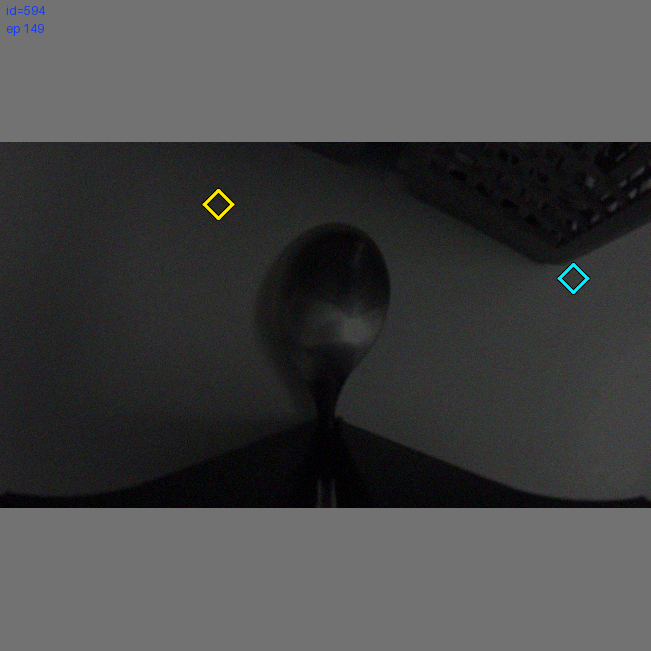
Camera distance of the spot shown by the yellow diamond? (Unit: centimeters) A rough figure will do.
About 12 centimeters from the camera.
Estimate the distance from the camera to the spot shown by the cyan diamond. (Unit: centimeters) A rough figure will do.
The spot shown by the cyan diamond sits about 12 centimeters away.
